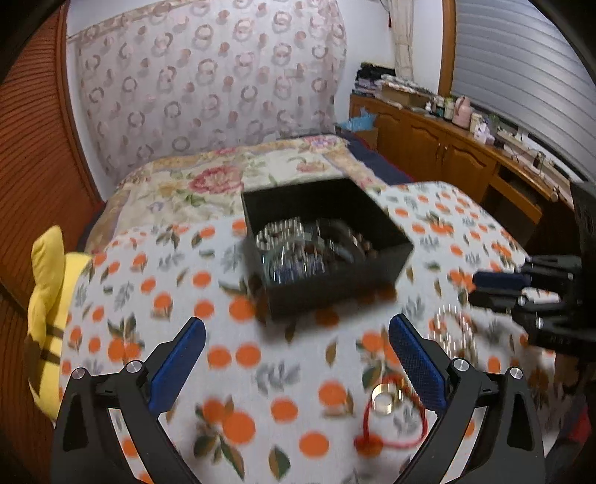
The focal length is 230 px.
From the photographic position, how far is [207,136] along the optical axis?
1.64 meters

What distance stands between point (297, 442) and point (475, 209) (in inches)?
17.78

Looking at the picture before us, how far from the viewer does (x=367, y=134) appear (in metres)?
1.61

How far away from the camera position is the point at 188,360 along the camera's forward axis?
8.6 cm

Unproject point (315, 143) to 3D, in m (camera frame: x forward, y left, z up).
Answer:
(1.230, -0.100, 0.641)

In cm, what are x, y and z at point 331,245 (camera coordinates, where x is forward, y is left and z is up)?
(24.3, -3.5, 0.9)

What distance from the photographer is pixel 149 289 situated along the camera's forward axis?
208 mm

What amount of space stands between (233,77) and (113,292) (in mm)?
1883

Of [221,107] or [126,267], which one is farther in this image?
[221,107]

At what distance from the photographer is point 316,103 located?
1727 mm

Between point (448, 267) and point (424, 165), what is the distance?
1450 mm

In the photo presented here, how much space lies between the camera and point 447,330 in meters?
0.18

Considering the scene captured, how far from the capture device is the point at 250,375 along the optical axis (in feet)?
0.51

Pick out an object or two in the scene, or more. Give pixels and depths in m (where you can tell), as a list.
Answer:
- yellow plush toy (52,298)
- pearl bracelet (455,328)
- floral bedspread (231,175): 0.975 m
- black box (373,220): 0.228 m
- gold ring (387,406)

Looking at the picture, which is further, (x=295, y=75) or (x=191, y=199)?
(x=295, y=75)

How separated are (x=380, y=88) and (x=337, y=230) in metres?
1.90

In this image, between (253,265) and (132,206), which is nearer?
(253,265)

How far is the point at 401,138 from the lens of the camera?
1446 mm
